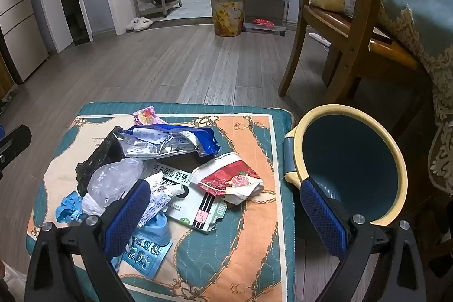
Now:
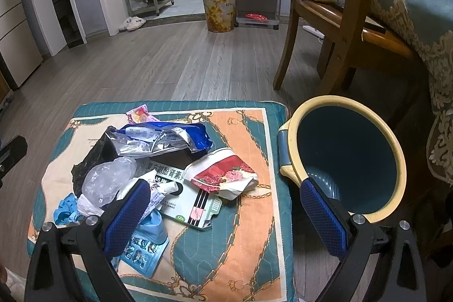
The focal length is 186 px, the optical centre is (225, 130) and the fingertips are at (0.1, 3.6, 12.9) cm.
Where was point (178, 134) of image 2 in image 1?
[186, 137]
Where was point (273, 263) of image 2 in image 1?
[275, 267]
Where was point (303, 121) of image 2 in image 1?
[309, 129]
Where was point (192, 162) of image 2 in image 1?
[199, 166]
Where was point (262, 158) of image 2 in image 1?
[267, 164]
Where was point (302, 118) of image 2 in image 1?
[308, 125]
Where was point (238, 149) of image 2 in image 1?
[244, 154]
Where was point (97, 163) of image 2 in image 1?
[103, 163]
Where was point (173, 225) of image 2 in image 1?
[177, 227]
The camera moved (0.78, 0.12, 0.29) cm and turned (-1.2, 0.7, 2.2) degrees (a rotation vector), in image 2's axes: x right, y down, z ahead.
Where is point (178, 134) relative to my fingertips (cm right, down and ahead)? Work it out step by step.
Same point in image 1: (186, 137)
Lens distortion: small
With the camera's turn undone = (186, 137) rotated by (1.2, -0.7, -2.2) degrees = (184, 135)
Parallax in x = 184 - 178 = 6 px, too small to triangulate
Estimated depth: about 23.0 cm
Right of the camera: about -6.0 cm
Down from the camera: about 0.5 cm
Offset = (right, down, depth) - fingertips = (-6.0, 0.5, 23.0) - (0.1, 3.6, 12.9) = (-6.1, -3.1, 10.1) cm
Would closing now pinch that exact spot? no
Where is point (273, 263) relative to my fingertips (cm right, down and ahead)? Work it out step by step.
Same point in image 1: (275, 267)
Lens distortion: too large to triangulate
Estimated depth: about 18.7 cm
Right of the camera: about 6.1 cm
Down from the camera: about 16.9 cm
Offset = (right, down, depth) - fingertips = (6.1, 16.9, 18.7) - (0.1, 3.6, 12.9) = (6.0, 13.3, 5.8) cm
Would closing now pinch that exact spot? no
